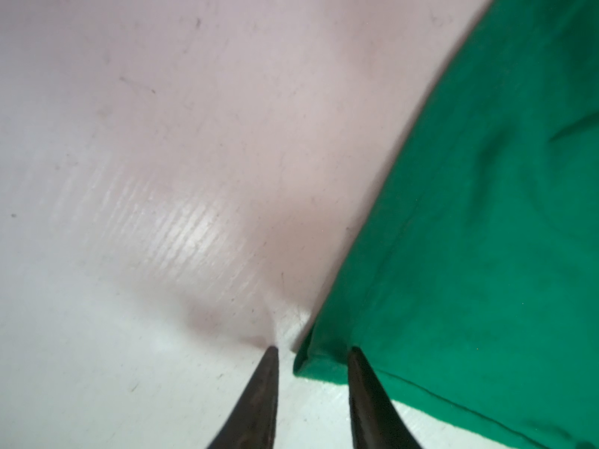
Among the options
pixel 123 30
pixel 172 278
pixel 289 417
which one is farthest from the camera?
pixel 289 417

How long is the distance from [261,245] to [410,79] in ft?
0.233

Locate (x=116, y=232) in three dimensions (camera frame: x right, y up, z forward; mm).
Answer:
(-60, -2, 86)

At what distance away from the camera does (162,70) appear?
74mm

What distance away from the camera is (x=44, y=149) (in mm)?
78

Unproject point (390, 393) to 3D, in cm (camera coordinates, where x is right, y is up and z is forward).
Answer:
(4.2, -7.2, 11.5)

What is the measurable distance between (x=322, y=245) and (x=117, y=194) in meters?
0.068

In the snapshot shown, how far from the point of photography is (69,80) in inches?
2.88

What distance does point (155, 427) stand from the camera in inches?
4.37

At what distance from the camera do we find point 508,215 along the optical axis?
0.300 ft

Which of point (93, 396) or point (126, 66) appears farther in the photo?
point (93, 396)

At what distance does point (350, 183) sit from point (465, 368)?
10.0 centimetres

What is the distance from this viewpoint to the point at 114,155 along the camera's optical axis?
0.079m

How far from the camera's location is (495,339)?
10.9cm

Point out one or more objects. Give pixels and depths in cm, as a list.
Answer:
- green tee [496,232]: 9.3 cm

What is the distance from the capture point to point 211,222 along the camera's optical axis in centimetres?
8.7

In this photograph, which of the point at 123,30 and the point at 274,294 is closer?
the point at 123,30

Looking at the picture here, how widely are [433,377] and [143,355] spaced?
0.404 feet
